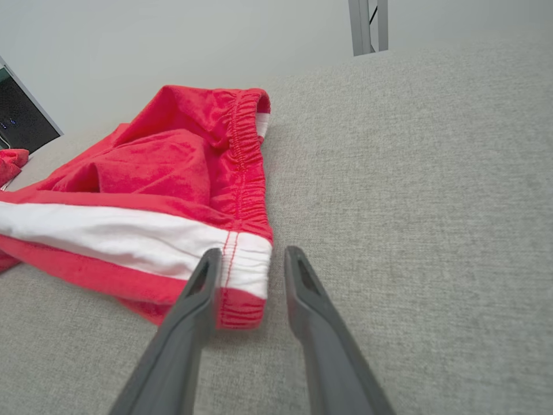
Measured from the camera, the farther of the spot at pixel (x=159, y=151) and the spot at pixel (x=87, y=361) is the spot at pixel (x=159, y=151).
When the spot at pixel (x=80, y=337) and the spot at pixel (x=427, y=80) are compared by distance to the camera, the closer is the spot at pixel (x=80, y=337).
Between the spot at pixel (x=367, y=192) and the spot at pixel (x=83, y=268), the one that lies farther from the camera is the spot at pixel (x=367, y=192).
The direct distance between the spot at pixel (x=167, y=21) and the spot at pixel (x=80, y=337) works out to 70 cm.
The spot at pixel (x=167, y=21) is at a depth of 64 cm.
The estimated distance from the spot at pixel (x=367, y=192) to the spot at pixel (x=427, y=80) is 14 cm.
